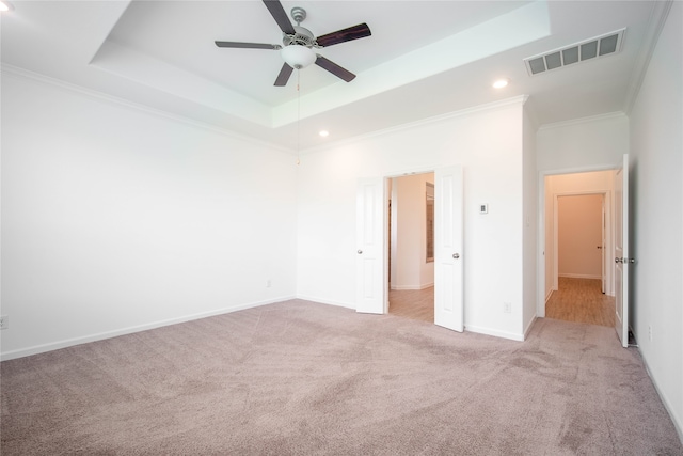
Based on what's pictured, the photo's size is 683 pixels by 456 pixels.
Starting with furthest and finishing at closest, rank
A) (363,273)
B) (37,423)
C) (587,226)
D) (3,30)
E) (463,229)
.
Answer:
(587,226), (363,273), (463,229), (3,30), (37,423)

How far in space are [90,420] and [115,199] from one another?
2509 mm

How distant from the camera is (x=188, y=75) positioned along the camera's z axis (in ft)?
12.2

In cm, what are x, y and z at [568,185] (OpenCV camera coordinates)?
(487, -92, 668)

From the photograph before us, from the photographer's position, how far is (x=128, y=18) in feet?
9.08

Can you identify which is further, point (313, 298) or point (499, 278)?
point (313, 298)

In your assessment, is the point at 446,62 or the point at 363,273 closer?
the point at 446,62

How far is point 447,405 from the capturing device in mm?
2211

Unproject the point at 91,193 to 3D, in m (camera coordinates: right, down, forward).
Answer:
(-2.82, -0.39, 3.51)

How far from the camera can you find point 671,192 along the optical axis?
2.11 metres

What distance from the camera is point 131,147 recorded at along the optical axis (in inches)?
150

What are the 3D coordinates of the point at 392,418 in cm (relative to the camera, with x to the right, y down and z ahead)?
(34, 126, 206)

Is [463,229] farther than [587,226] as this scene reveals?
No

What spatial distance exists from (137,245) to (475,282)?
4235 millimetres

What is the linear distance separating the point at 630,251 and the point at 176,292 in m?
5.71

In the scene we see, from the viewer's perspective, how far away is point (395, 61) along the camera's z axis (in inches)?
133

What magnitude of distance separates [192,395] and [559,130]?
5401 mm

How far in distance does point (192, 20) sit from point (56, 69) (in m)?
1.55

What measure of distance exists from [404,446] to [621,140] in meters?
4.63

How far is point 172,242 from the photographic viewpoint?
4188 mm

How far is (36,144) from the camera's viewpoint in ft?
10.4

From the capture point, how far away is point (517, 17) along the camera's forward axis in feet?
8.68

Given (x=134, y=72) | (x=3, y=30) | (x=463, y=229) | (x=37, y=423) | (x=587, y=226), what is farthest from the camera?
(x=587, y=226)
